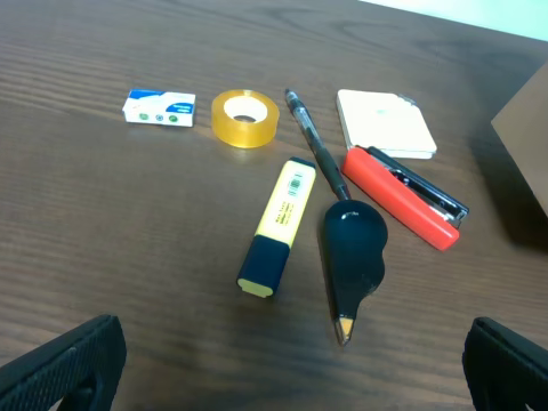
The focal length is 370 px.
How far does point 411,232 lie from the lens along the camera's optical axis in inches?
10.80

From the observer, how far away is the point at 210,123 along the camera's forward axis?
0.317 meters

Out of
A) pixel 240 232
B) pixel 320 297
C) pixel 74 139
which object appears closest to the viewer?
pixel 320 297

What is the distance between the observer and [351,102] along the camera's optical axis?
0.345 m

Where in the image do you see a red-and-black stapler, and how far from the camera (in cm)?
(403, 196), 26.8 cm

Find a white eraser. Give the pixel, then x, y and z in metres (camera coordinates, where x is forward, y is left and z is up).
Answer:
(161, 107), at (0.298, 0.089, 0.077)

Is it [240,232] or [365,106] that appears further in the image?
[365,106]

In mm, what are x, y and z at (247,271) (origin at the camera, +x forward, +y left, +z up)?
(218, 15, -38)

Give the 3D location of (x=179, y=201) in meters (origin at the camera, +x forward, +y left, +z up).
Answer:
(0.262, 0.065, 0.003)

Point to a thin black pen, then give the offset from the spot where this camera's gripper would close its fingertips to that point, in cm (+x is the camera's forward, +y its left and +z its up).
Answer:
(309, 135), offset (21.9, -2.7, 9.3)

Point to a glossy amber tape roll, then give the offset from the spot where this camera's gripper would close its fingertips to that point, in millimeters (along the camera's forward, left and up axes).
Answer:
(246,118), offset (220, 27, 108)

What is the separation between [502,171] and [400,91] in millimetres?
133

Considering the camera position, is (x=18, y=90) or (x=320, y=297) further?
(x=18, y=90)

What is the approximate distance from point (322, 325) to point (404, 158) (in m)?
0.179

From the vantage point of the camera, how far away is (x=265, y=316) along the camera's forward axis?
21.9 cm

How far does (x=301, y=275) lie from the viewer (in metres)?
0.239

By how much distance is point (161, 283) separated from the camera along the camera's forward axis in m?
0.223

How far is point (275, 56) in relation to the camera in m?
0.400

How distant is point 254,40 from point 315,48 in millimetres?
71

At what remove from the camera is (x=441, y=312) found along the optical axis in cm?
23.6

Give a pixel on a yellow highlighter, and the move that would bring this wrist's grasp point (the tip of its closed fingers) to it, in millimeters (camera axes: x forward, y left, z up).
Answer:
(279, 226), offset (146, 0, 20)

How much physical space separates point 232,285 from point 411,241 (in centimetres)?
13.5
